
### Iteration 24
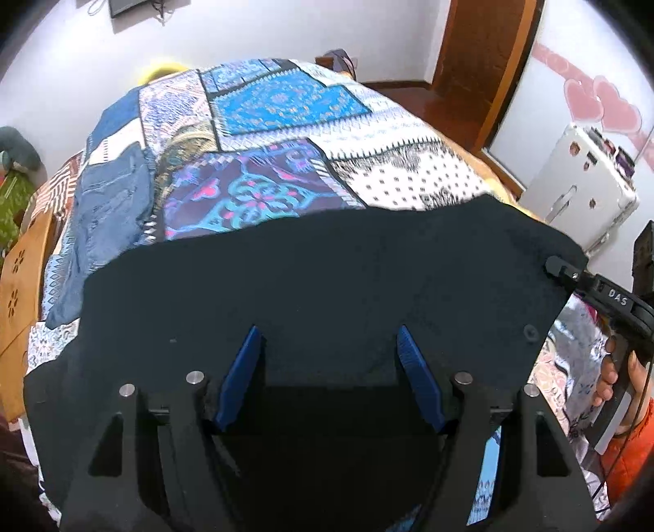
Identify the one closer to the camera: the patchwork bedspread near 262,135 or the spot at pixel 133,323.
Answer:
spot at pixel 133,323

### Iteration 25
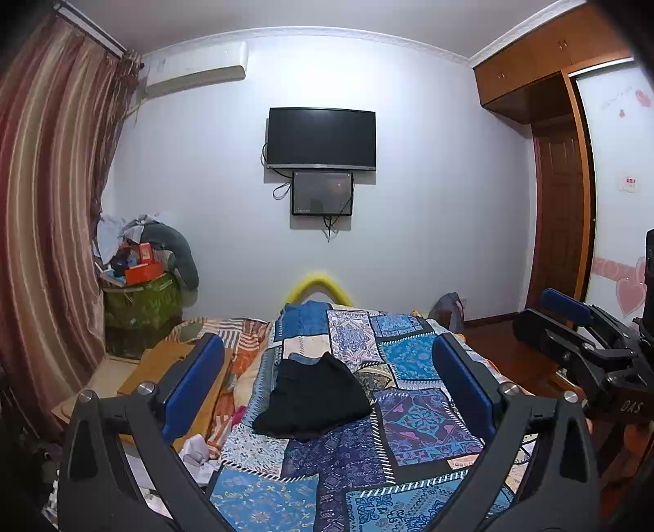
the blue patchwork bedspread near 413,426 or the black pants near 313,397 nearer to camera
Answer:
blue patchwork bedspread

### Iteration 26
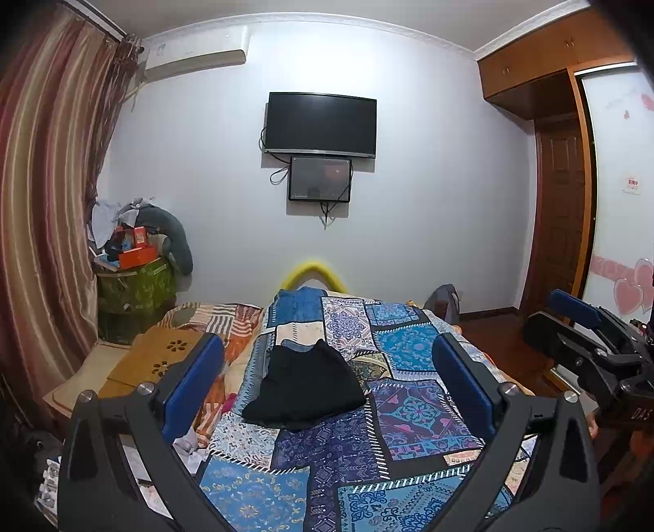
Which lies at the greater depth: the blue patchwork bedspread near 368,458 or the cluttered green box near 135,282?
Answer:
cluttered green box
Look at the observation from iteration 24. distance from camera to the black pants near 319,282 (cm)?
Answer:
14.9
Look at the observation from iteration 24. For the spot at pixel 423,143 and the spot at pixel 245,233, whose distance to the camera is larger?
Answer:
spot at pixel 423,143
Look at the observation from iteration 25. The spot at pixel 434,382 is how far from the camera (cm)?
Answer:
59.5
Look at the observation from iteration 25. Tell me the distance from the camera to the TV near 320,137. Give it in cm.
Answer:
147.1
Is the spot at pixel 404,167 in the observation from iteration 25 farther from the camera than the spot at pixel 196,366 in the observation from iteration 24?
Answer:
yes
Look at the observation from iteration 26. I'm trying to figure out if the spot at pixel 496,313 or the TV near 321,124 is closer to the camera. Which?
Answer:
TV near 321,124
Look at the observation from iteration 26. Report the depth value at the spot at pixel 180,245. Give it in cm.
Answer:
144.7
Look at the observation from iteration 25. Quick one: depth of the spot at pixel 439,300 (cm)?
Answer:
181.8
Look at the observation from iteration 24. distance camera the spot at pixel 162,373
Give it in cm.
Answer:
10.6
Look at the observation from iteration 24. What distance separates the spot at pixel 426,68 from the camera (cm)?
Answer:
160.9
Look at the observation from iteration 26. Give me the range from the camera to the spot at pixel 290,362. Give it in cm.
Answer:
59.6
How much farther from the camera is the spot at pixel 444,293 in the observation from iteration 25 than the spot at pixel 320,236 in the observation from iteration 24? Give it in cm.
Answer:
171.4
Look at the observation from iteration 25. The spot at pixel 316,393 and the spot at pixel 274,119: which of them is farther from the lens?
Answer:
spot at pixel 274,119
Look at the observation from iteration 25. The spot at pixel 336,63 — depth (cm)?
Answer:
140.7
